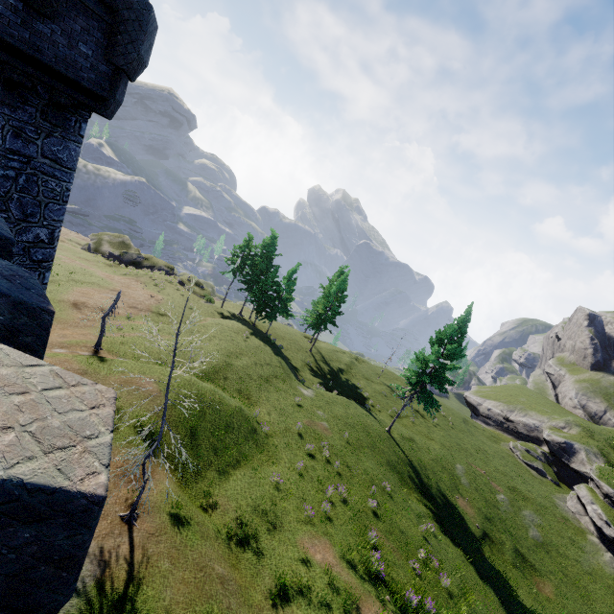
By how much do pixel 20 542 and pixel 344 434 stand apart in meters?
26.2

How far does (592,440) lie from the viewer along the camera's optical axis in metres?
42.0

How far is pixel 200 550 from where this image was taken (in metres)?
11.6

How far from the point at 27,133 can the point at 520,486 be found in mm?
48870

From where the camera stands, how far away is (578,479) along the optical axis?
40.7 meters

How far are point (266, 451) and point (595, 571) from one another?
33.4 m

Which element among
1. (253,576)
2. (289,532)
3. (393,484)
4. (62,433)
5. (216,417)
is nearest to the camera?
(62,433)

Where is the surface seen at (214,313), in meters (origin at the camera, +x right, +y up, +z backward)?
(-12.86, -0.87, -42.66)

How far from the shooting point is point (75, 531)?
239cm

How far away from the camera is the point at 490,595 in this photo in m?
19.8

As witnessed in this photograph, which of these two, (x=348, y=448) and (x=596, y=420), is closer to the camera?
(x=348, y=448)

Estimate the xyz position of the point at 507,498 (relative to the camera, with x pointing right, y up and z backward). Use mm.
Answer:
(21400, -20379, -32688)

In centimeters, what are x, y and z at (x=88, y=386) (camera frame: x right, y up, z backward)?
(-227, -82, -319)

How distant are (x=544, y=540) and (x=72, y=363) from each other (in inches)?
1679

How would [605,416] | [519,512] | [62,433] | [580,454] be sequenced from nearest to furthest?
[62,433]
[519,512]
[580,454]
[605,416]

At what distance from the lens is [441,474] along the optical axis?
30.7 m

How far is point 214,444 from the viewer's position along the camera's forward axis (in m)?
17.7

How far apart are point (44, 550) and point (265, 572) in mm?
13966

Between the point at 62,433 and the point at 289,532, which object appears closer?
the point at 62,433

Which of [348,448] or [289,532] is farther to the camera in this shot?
[348,448]

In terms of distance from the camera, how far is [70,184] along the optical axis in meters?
9.64

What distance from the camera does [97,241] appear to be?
2231 inches

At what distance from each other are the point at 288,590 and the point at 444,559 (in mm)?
13614
